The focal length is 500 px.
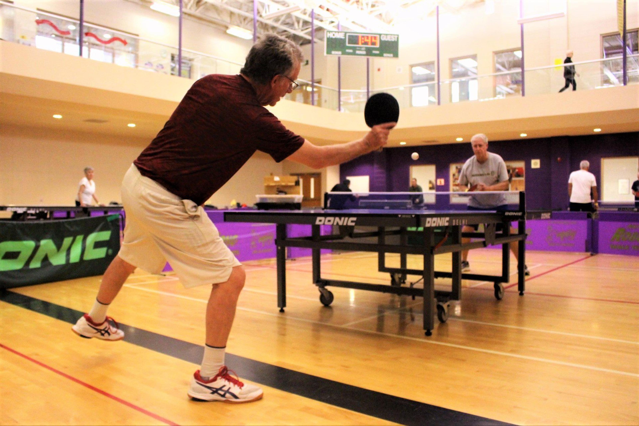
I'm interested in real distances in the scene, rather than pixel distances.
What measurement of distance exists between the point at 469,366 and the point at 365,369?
589 millimetres

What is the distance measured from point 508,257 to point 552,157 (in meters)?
13.0

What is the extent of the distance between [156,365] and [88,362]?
400mm

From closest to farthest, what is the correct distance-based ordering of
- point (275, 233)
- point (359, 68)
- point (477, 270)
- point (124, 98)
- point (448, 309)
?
point (448, 309) < point (477, 270) < point (275, 233) < point (124, 98) < point (359, 68)

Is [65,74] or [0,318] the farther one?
[65,74]

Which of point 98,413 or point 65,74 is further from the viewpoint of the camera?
point 65,74

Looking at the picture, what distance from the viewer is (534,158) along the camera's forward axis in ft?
55.9

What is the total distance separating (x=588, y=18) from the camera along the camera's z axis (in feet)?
50.3

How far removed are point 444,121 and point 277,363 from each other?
1332 centimetres

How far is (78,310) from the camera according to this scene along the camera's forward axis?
4.37 metres

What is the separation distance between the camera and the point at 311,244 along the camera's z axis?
4.12 m

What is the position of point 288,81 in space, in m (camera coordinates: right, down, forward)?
(-0.15, -0.62, 2.37)

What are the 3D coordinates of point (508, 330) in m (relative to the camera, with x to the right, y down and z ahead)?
(1.39, 0.86, 3.69)

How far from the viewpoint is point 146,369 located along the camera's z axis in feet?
9.07

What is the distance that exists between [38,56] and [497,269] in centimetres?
919

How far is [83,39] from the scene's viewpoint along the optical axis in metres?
10.5

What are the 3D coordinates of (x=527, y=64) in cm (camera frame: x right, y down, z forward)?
(702, -500, 1695)

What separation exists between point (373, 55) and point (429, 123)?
2.66 m

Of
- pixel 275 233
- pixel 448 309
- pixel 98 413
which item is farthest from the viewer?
pixel 275 233

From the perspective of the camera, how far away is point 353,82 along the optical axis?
21.1 metres

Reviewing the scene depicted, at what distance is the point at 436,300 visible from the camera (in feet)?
13.5

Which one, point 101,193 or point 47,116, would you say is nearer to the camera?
point 47,116

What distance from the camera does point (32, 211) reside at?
8734 millimetres
